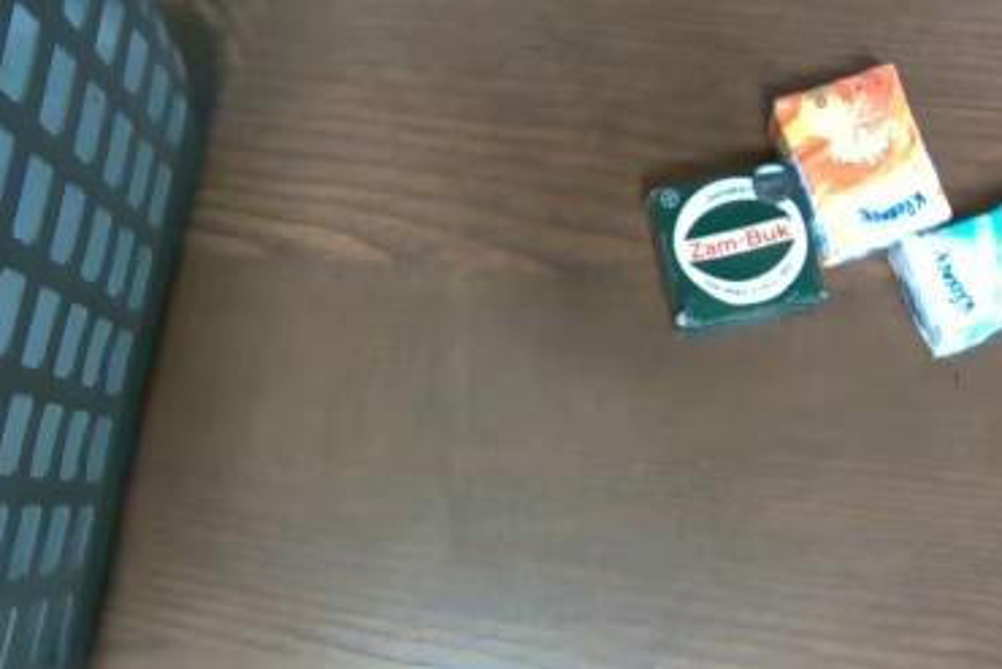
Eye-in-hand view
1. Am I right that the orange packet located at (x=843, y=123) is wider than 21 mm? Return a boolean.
True
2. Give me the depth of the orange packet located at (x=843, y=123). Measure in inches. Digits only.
14.6
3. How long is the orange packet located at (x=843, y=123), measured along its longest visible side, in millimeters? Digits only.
74
